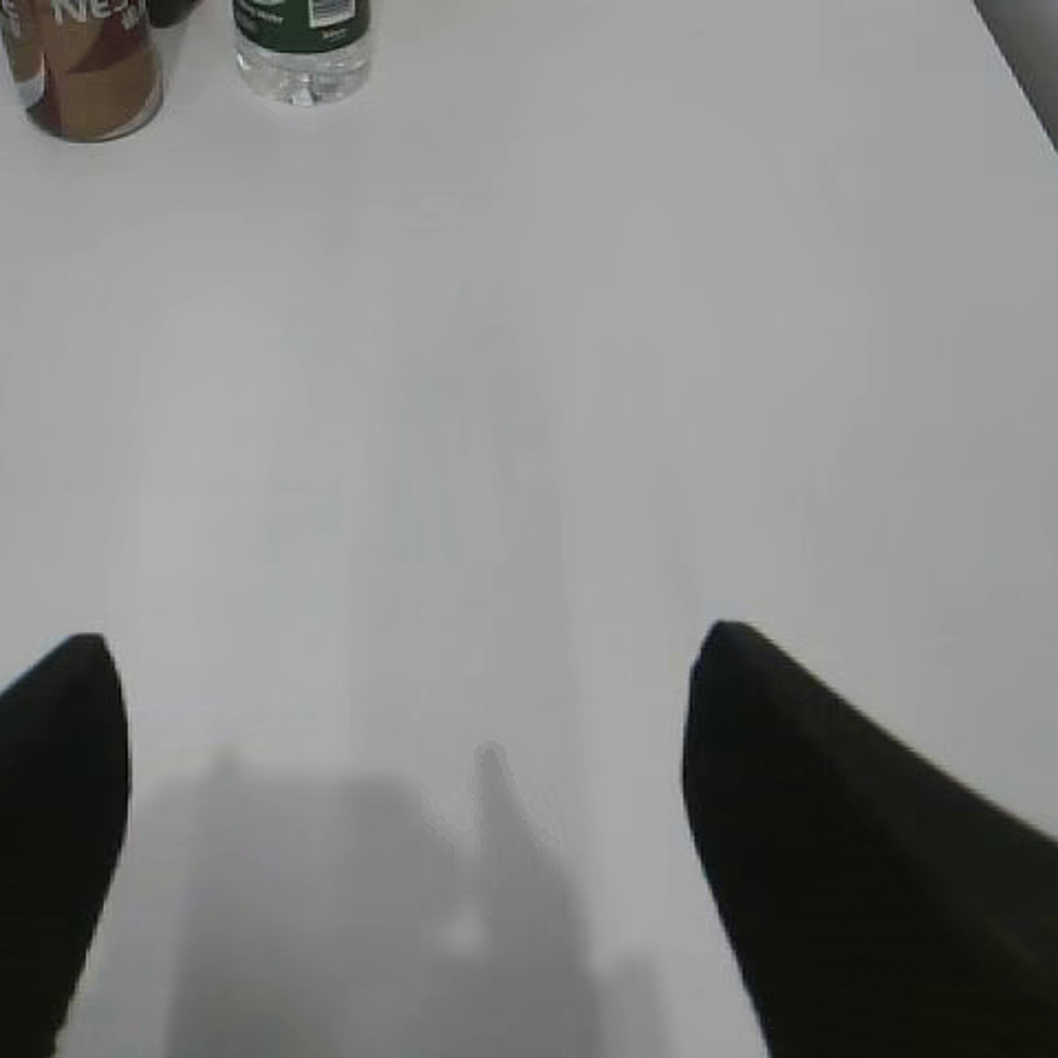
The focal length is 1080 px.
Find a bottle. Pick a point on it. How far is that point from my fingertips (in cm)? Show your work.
Where the fingertips would meet: pixel (415, 715), depth ~ 12.1 cm
Bottle: pixel (300, 49), depth ~ 35.4 cm
Ahead = object depth - fingertip depth = 35.4 - 12.1 = 23.3 cm
Right of the fingertips ~ -4.0 cm
Down from the fingertips ~ -16.9 cm
Total distance = sqrt(ahead**2 + right**2 + down**2) = sqrt(23.3**2 + (-4.0)**2 + (-16.9)**2) = 29.1 cm
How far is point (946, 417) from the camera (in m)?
0.303
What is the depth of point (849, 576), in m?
0.271
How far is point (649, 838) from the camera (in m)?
0.231
